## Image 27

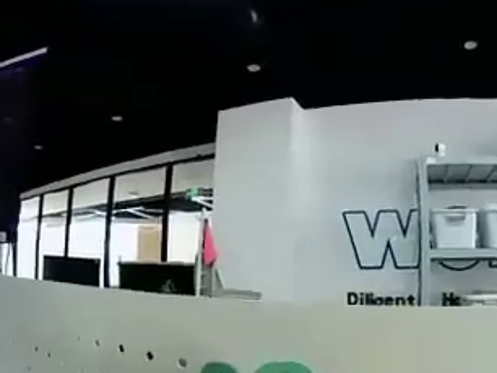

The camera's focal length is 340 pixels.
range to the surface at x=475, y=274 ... 2.0 meters
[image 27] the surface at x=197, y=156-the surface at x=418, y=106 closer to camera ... the surface at x=418, y=106
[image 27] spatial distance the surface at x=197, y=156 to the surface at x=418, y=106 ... 2.3 meters
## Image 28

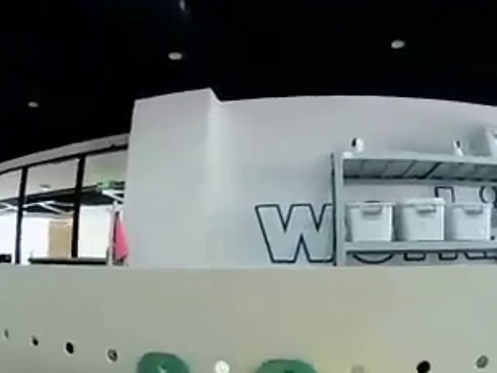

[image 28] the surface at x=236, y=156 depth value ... 2.8 meters
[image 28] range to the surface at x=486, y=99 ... 2.5 meters
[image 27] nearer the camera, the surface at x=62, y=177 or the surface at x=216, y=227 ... the surface at x=216, y=227
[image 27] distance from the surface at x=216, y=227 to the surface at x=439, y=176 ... 1.8 meters
